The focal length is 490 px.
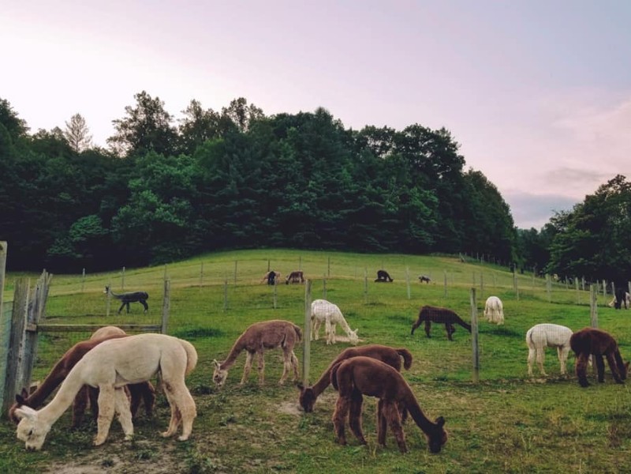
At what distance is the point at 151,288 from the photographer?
3459cm

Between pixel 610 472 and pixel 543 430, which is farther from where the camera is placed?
pixel 543 430

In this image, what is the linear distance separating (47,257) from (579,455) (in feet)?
214

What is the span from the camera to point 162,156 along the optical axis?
233 ft

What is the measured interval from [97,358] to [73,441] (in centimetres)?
136

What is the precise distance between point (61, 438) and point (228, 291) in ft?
77.6

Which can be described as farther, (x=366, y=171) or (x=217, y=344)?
(x=366, y=171)

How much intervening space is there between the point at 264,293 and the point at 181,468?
2343 centimetres

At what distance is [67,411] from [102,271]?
58.2m

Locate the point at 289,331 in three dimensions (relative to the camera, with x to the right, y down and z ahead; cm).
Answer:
(-67, 245, 1265)

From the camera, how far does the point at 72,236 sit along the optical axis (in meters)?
61.5

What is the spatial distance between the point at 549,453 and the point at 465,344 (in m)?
10.9

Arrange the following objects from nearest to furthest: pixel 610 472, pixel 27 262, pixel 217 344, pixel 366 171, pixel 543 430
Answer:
pixel 610 472 < pixel 543 430 < pixel 217 344 < pixel 27 262 < pixel 366 171

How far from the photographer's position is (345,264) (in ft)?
174

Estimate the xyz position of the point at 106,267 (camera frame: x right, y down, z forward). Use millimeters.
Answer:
(-27739, 4038, 64625)

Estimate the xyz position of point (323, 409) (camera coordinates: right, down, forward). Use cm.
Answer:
(17, 358, 1011)

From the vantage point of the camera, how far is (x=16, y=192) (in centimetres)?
6228

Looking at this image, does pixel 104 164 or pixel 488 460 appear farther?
pixel 104 164

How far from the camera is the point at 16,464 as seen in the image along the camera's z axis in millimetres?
6824

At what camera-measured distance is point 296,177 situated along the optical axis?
72312 mm

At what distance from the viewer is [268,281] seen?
1363 inches

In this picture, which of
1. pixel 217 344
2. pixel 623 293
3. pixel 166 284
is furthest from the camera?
pixel 623 293

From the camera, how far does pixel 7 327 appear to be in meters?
9.42
